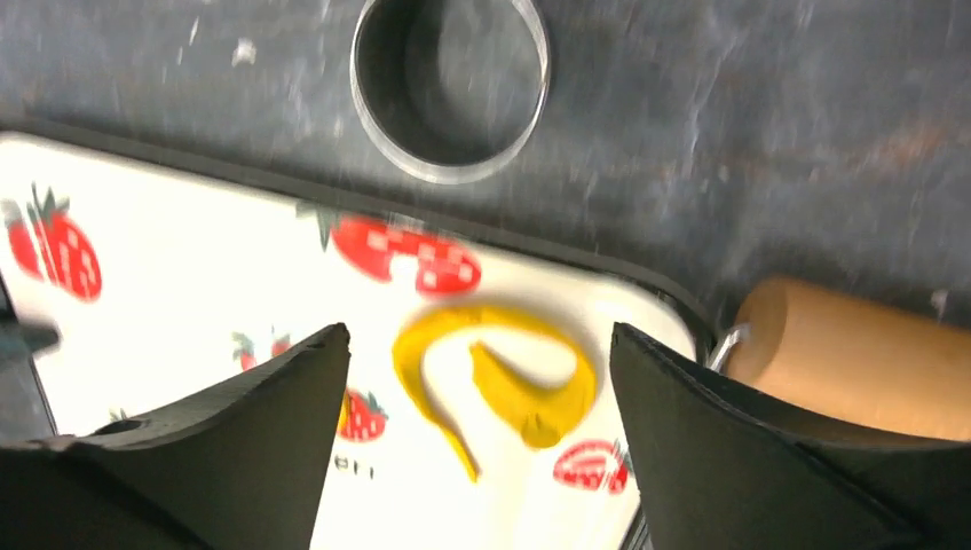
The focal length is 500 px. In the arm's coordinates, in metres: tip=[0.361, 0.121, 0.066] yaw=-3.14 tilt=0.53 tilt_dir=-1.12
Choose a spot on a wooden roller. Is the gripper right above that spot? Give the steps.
Wooden roller: pixel (861, 361)
Spot straight below the gripper: (514, 266)
Gap right in the image ≈ 0.113 m
Gap up in the image ≈ -0.007 m
Image right, in the arm's axes = (cos(yaw), sin(yaw)) = (cos(-3.14), sin(-3.14)) = (-1.000, -0.002)
Image up, in the arm's axes = (-sin(yaw), cos(yaw)) = (0.002, -1.000)
Move = gap right × image right + gap up × image up = 0.113 × (-1.000, -0.002) + (-0.007) × (0.002, -1.000) = (-0.113, 0.007) m
Goal = tip + move = (0.361, 0.121) + (-0.113, 0.007) = (0.248, 0.128) m
Distance to move = √((-0.113)² + 0.007²) = 0.113 m
Lined up (within 0.02 m)? 0.113 ≥ 0.02, so no
